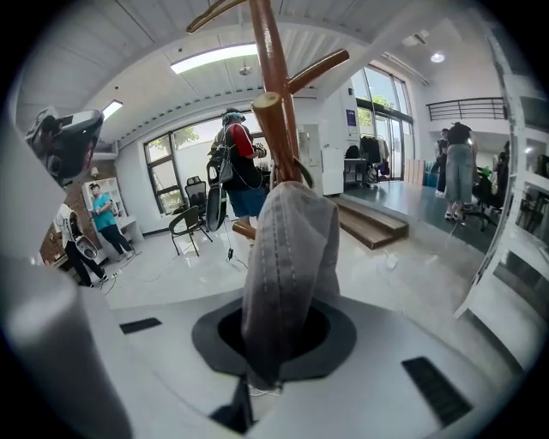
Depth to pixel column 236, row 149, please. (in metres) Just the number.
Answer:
1.05
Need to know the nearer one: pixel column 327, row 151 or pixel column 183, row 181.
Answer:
pixel column 327, row 151
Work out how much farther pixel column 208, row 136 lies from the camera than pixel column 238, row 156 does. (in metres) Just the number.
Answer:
1.58
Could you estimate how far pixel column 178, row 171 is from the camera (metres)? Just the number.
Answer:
2.82
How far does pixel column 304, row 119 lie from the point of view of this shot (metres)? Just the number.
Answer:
2.57
